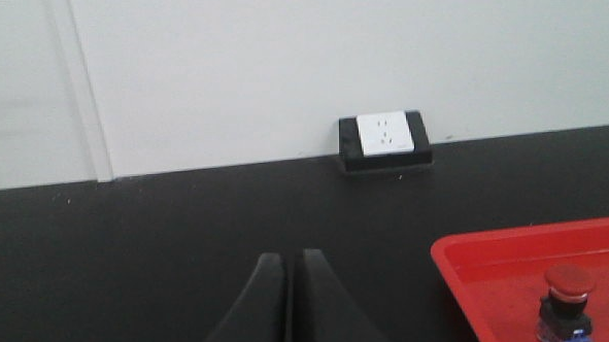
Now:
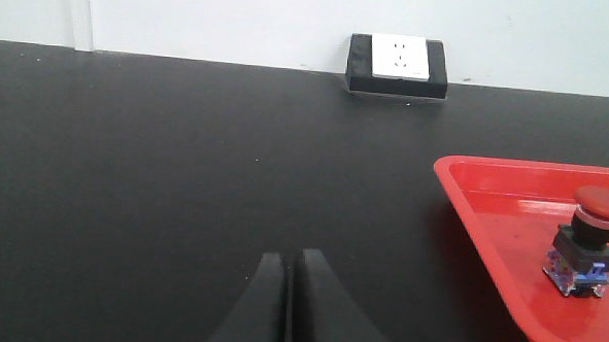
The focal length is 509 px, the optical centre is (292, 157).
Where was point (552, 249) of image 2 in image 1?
[540, 320]
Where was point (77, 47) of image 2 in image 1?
[100, 179]
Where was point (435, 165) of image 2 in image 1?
[431, 251]
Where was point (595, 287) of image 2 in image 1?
out of view
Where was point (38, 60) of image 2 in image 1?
[69, 200]
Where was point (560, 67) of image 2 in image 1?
[530, 111]
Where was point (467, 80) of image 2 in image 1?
[449, 138]
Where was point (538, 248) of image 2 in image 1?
[531, 316]
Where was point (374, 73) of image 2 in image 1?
[365, 154]
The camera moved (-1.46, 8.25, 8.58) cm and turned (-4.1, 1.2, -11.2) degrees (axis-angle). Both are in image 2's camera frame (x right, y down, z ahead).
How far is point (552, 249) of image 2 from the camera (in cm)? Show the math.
Same point in image 1: (540, 320)
Lens distortion: small
Corrected for the turn = (540, 320) rotated by (4.1, -1.2, 11.2) degrees = (490, 322)
Parallax in y = 322 - 249 = 73 px
Pixels from centre = 322 - 157 = 165 px
Depth = (focal length × move down - pixels from centre × move ahead) / parallax = (509 × 8.25 - 165 × 8.58) / 73 = (4199.25 - 1415.7) / 73 = 2783.55 / 73 = 38.1 cm
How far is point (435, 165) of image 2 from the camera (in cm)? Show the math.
Same point in image 1: (431, 251)
Lens distortion: small
Corrected for the turn = (431, 251) rotated by (4.1, -1.2, 11.2) degrees = (401, 237)
Parallax in y = 237 - 165 = 72 px
Pixels from centre = 237 - 157 = 80 px
Depth = (focal length × move down - pixels from centre × move ahead) / parallax = (509 × 8.25 - 80 × 8.58) / 72 = (4199.25 - 686.4) / 72 = 3512.85 / 72 = 48.8 cm
